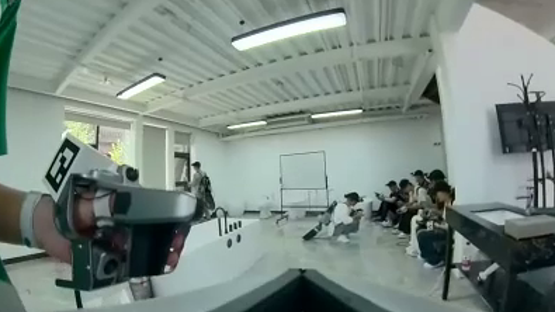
the whiteboard at 299,170 depth value = 492 centimetres
the whiteboard at 299,170_width = 103 centimetres
